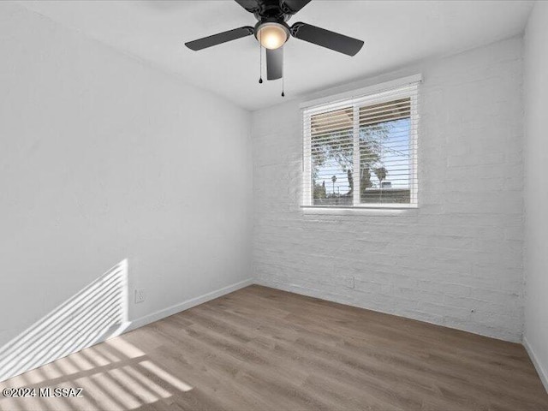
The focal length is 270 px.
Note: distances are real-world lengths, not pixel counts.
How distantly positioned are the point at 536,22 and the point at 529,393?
2290mm

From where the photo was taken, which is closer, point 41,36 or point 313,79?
point 41,36

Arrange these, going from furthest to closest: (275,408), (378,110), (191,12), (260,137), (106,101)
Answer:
1. (260,137)
2. (378,110)
3. (106,101)
4. (191,12)
5. (275,408)

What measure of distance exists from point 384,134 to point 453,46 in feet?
2.83

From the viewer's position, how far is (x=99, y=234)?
7.20ft

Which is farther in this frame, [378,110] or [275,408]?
[378,110]

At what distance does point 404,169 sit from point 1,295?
325 centimetres

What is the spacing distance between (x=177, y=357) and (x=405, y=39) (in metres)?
2.98

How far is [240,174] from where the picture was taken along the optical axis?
3.58 metres

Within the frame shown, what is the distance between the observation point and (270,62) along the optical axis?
1958 mm

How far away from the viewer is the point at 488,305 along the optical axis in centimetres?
222

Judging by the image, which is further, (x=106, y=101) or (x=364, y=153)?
(x=364, y=153)

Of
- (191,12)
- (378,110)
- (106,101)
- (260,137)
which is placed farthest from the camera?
(260,137)

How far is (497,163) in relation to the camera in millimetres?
2186

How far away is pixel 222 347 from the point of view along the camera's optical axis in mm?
2111

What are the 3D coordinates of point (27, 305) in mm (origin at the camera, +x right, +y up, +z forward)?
(-1647, -668, 1825)

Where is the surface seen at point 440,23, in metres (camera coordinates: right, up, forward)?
(1.20, 1.32, 1.97)

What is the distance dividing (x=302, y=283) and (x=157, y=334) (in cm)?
167

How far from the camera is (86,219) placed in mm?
2119

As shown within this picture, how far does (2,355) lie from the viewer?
1720 mm

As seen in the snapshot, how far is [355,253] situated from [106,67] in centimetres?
286

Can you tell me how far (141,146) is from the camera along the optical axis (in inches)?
98.0

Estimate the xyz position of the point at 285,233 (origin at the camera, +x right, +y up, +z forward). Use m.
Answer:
(0.15, -0.35, 3.46)
